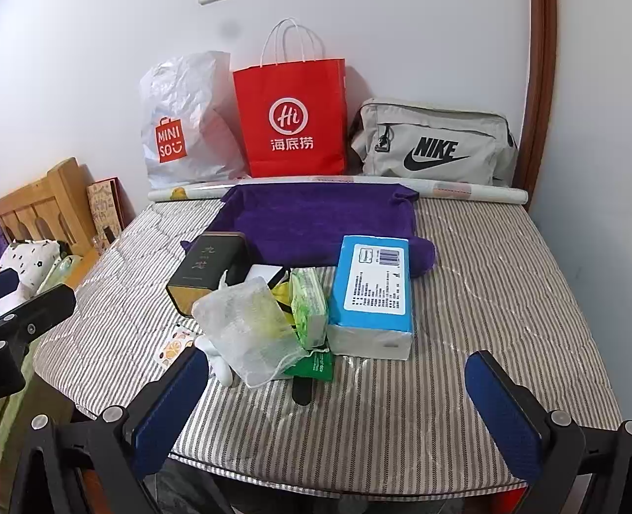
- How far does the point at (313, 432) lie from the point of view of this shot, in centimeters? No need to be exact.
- 27 cm
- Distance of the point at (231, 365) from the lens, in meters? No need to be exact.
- 0.27 m
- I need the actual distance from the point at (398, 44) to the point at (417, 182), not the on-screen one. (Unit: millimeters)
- 346 mm
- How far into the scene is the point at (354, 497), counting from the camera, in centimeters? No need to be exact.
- 22 cm
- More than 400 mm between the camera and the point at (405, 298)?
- no
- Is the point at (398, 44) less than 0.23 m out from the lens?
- no
